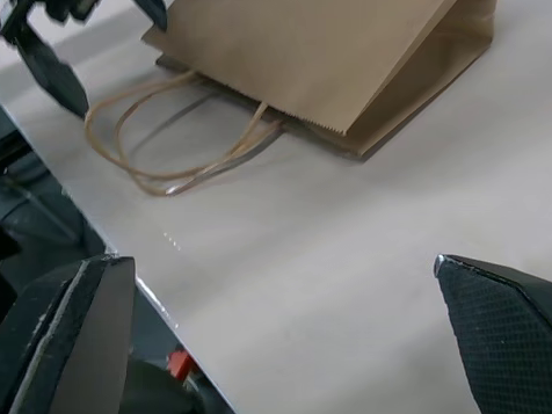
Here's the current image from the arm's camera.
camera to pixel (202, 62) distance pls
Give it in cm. 30.1 cm
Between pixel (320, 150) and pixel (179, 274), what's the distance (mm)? 106 mm
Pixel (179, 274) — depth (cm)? 23.1 cm
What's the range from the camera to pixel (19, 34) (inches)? 11.1 in
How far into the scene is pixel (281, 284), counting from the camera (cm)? 21.6 cm
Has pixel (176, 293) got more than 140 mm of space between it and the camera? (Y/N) Y
